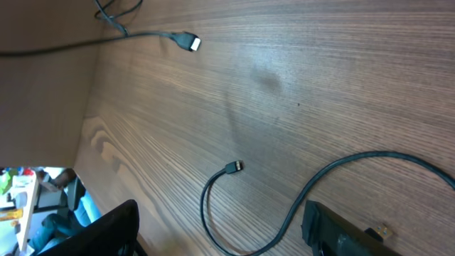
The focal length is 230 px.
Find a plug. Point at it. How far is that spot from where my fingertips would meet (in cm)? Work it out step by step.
Where the fingertips would meet: pixel (224, 212), depth ≈ 9.5 cm
Plug: pixel (234, 166), depth ≈ 34.2 cm
Ahead = object depth - fingertip depth = 34.2 - 9.5 = 24.7 cm
Right of the fingertips ≈ 1.5 cm
Down from the fingertips ≈ 2.3 cm
Total distance = sqrt(ahead^2 + right^2 + down^2) = sqrt(24.7^2 + 1.5^2 + 2.3^2) = 24.9 cm
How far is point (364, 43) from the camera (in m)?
0.25
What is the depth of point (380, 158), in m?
0.23
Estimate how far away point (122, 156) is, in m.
0.59
